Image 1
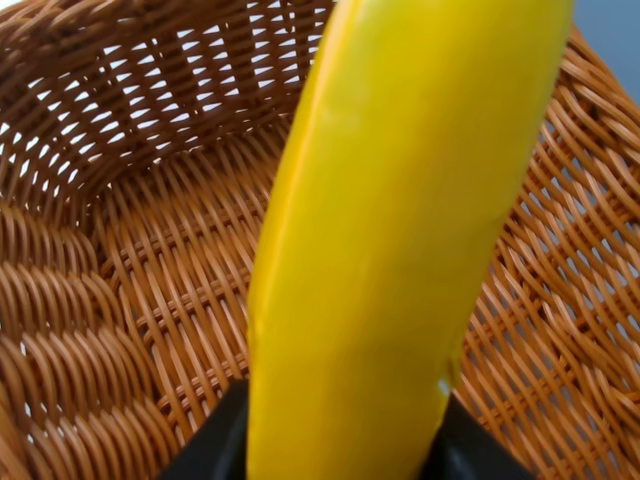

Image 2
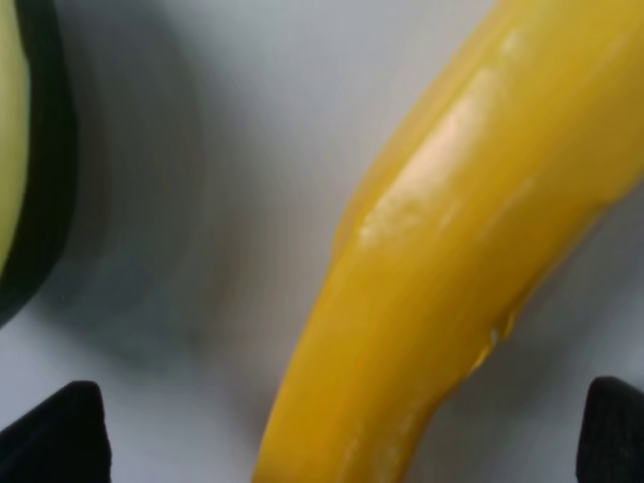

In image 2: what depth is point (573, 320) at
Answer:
About 0.134 meters.
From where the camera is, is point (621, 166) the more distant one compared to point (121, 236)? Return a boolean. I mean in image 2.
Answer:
false
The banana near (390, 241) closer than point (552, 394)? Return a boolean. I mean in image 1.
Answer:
true
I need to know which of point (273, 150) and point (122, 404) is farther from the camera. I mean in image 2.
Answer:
Point (122, 404) is deeper.
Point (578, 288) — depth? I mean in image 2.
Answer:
Point (578, 288) sits about 0.131 meters away.
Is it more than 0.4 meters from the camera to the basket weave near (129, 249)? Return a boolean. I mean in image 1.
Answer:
false
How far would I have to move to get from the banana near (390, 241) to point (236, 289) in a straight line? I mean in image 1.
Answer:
About 0.145 meters.
